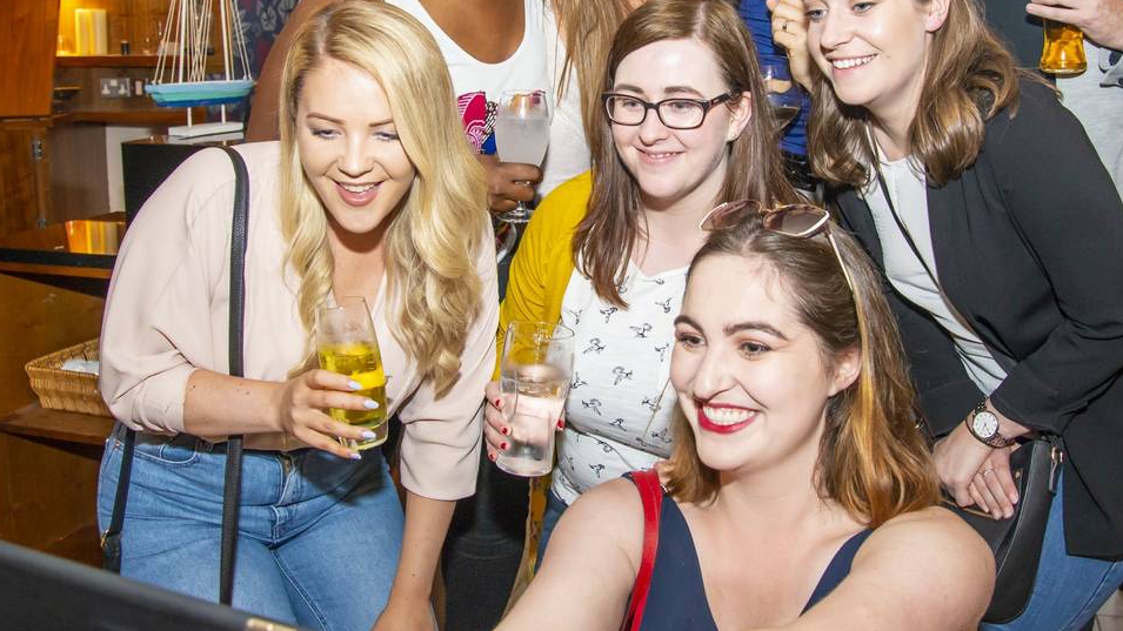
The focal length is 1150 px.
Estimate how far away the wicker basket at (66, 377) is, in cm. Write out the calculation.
Edges: (25, 372), (98, 372)
Physical size ≈ 18.7 cm
Apparent size = 98 − 25 = 73 px
Distance from the camera = focal length × physical size ÷ apparent size = 1150 × 18.7 ÷ 73 = 294.6 cm
